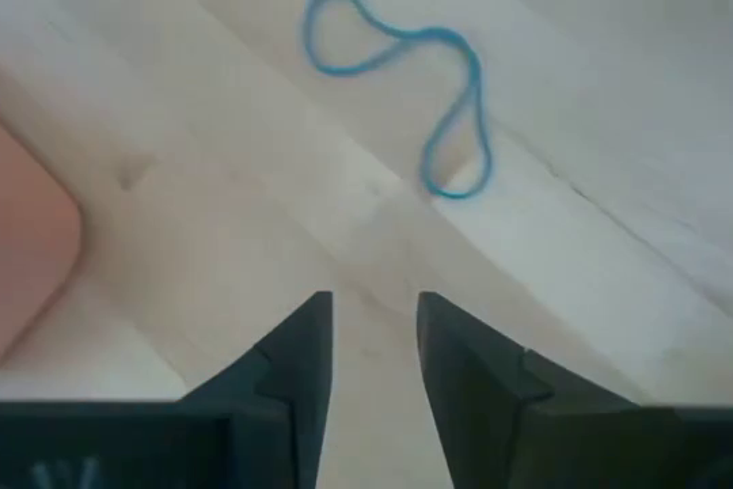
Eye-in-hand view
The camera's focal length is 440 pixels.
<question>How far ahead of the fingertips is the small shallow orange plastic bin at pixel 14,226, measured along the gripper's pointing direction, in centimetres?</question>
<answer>6.5 cm more.</answer>
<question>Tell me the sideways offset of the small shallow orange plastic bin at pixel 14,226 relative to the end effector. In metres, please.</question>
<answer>For the small shallow orange plastic bin at pixel 14,226: 0.136 m left.</answer>
